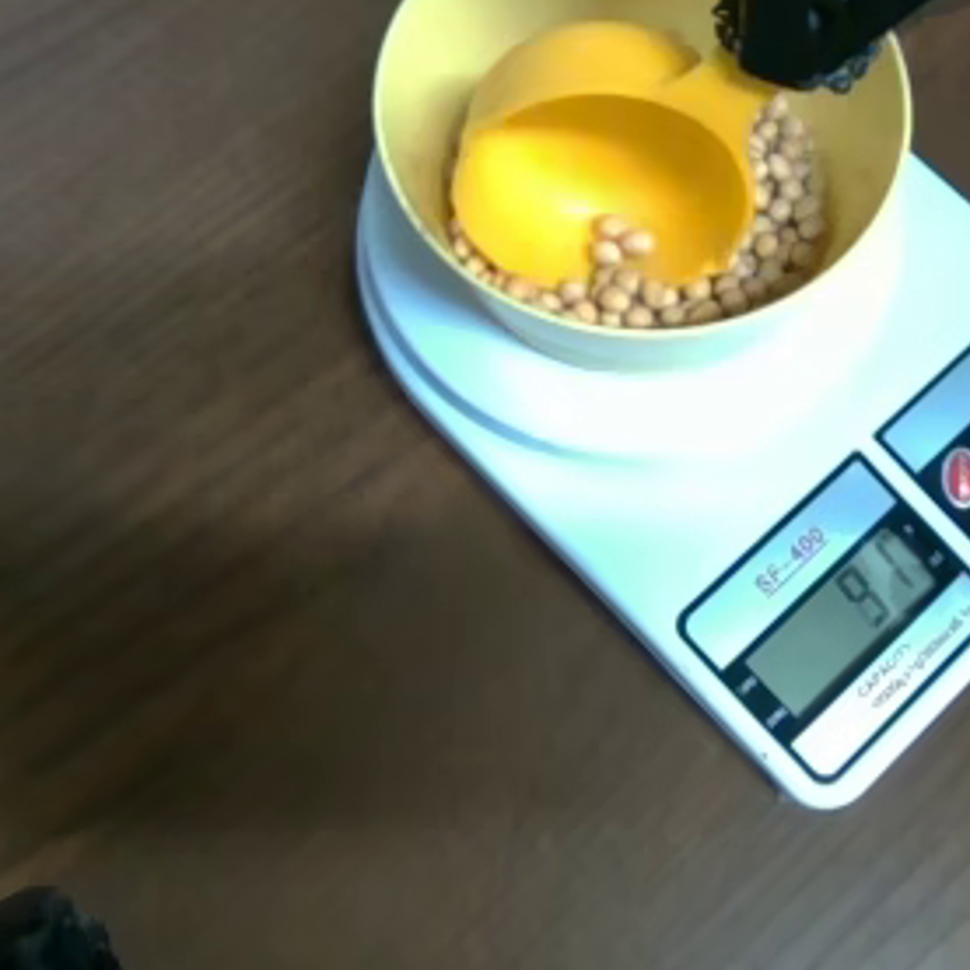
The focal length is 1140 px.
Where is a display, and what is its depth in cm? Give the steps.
Location: (873, 586)
Opposite edges: (773, 691), (912, 553)
Apparent size = √((912 − 773)² + (691 − 553)²) = 196 px
True size ≈ 5.1 cm
Depth = focal length × true size ÷ apparent size = 1140 × 5.1 ÷ 196 = 29.7 cm
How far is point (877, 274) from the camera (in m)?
0.295
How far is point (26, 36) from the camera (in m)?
0.348
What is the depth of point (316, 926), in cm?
27.3
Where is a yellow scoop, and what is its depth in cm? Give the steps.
Location: (611, 120)
Opposite edges: (465, 133), (752, 180)
Apparent size = √((752 − 465)² + (180 − 133)²) = 291 px
True size ≈ 6.0 cm
Depth = focal length × true size ÷ apparent size = 1140 × 6.0 ÷ 291 = 23.5 cm
